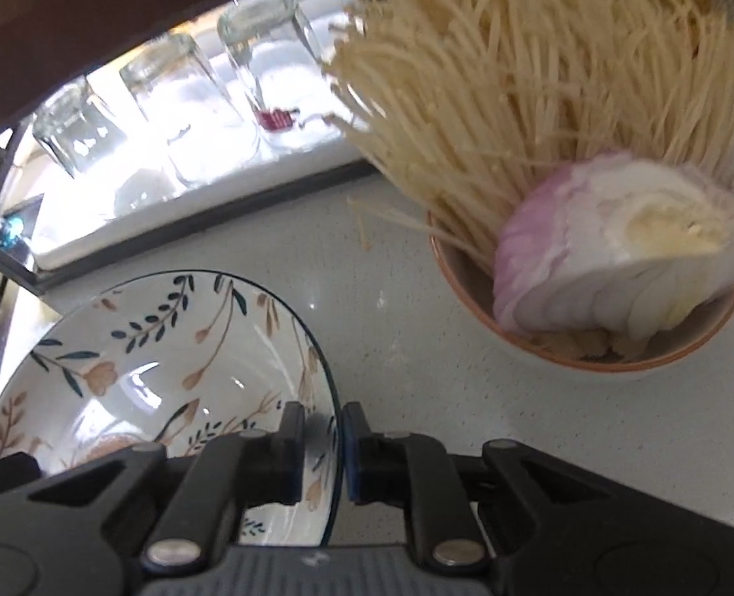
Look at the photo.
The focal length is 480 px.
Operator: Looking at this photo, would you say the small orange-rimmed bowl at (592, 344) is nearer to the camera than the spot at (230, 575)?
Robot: No
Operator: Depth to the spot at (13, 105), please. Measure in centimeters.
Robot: In this image, the depth of the spot at (13, 105) is roughly 24.6 cm.
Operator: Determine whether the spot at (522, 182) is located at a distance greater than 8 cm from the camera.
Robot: Yes
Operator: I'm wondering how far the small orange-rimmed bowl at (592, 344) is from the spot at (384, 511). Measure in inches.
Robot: The direct distance between the spot at (384, 511) and the small orange-rimmed bowl at (592, 344) works out to 4.2 in.
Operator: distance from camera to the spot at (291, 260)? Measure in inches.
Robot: Relative to the camera, the spot at (291, 260) sits at a depth of 10.2 in.
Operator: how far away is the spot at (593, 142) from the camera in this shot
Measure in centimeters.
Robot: Relative to the camera, the spot at (593, 142) sits at a depth of 13.5 cm.
